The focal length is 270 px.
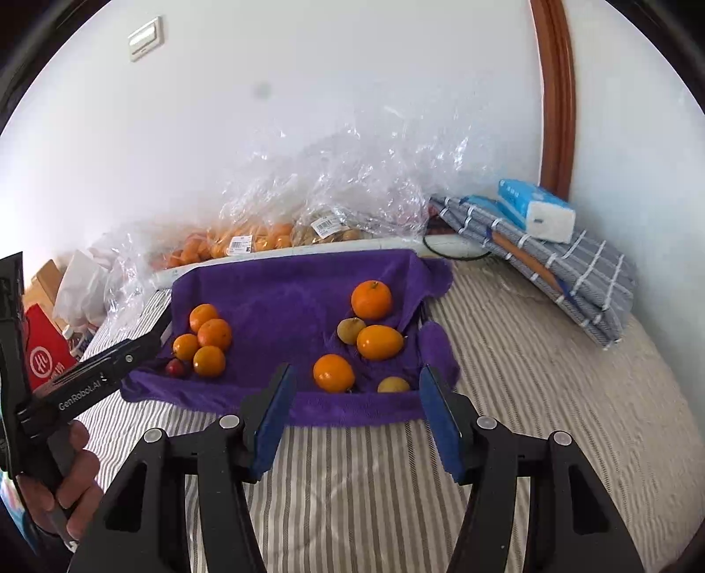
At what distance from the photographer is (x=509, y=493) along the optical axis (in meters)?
0.045

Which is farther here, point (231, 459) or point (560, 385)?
point (560, 385)

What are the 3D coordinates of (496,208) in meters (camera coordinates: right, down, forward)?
(0.238, -0.152, 0.403)

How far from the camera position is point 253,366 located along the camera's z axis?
0.260 metres

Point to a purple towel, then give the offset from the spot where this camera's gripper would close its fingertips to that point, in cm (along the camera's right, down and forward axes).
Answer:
(282, 291), offset (-9.8, -4.5, 21.9)

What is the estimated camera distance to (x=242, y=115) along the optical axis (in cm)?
38.1

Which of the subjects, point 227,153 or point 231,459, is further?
point 227,153

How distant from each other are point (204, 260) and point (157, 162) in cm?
25.4

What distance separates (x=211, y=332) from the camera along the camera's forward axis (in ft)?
0.871

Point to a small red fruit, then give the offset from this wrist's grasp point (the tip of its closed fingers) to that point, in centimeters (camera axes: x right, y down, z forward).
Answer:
(175, 367), offset (-19.9, 3.9, 11.3)

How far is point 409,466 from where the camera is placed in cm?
17.3

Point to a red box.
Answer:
(44, 353)

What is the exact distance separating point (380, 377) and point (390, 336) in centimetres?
3.7

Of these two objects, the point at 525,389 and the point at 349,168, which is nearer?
the point at 525,389

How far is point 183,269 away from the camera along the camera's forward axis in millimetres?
393

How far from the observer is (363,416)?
0.195 meters

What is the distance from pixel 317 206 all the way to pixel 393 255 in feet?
0.547

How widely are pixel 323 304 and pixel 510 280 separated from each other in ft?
0.815

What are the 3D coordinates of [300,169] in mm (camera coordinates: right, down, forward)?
(-98, -224, 431)

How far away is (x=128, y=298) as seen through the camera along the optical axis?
0.347 meters
